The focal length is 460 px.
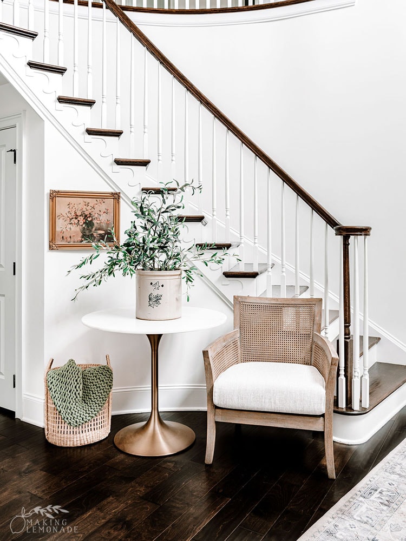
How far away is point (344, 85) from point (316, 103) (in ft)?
0.83

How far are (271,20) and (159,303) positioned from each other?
9.27 ft

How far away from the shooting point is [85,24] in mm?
3729

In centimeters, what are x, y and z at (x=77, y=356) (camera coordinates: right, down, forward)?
(-81, 55, 295)

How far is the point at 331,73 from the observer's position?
375cm

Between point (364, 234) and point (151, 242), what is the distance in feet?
3.93

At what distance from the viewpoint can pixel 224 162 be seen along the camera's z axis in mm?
4055

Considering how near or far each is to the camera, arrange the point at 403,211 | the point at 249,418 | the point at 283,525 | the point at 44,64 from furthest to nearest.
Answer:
the point at 403,211, the point at 44,64, the point at 249,418, the point at 283,525

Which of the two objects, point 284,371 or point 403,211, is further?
point 403,211

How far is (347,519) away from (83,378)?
156 cm

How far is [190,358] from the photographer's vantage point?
3.14m

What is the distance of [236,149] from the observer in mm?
4004

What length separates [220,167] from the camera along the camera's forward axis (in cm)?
403

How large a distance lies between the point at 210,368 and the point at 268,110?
2.52 meters

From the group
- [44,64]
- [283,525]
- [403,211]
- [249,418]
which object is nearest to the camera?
[283,525]

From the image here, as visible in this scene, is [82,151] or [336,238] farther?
[336,238]

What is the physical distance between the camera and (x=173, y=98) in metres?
3.14

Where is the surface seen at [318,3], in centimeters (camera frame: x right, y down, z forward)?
(95, -220, 375)

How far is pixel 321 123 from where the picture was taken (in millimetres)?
3787

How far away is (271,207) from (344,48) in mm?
1394

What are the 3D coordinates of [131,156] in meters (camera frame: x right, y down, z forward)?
(-0.47, -0.75, 3.00)

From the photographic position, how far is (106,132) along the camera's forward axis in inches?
114

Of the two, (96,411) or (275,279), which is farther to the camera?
(275,279)
